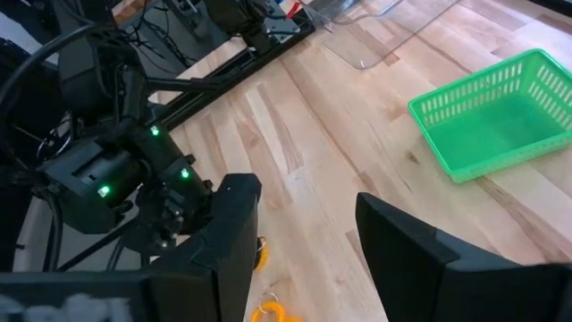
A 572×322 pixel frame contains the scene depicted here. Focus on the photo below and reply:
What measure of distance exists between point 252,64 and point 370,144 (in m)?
0.33

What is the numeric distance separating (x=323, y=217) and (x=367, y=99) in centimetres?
20.4

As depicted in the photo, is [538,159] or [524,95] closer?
[538,159]

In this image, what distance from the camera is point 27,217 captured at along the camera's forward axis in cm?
243.7

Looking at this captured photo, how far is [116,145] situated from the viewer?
0.27 meters

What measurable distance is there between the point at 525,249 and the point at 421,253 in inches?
12.40

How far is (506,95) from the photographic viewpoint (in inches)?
14.45

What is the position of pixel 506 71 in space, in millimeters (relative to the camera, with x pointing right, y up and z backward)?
(264, 106, -343)

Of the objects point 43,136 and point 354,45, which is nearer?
point 354,45

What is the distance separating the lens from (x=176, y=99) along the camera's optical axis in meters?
0.69

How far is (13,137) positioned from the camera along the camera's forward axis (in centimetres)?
244.8

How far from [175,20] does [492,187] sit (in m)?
3.02

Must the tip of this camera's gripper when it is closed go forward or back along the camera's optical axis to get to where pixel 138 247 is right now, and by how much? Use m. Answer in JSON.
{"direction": "forward", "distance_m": 0.189}

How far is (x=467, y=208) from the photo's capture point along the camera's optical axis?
32.9cm

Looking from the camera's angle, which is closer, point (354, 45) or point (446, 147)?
point (446, 147)

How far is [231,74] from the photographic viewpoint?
0.64m

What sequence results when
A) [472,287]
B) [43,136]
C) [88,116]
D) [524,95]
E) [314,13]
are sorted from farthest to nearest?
[43,136] > [314,13] > [524,95] > [88,116] > [472,287]

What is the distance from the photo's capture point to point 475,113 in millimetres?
375

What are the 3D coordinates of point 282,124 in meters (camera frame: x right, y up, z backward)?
(-0.003, 0.063, -0.523)

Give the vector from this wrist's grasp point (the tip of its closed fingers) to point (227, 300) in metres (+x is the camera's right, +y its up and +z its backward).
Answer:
(-0.024, -0.014, 0.041)

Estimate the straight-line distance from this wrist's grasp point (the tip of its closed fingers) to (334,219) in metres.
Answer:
0.29

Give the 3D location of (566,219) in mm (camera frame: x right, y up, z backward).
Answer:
(280, -59, -287)

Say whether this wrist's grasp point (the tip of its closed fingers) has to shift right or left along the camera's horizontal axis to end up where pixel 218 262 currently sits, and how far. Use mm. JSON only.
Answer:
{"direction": "left", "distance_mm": 25}

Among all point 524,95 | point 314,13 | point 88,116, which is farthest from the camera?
point 314,13

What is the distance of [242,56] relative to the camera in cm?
65.5

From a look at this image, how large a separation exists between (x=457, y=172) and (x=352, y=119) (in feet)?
0.61

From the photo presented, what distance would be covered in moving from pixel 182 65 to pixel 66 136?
1658 millimetres
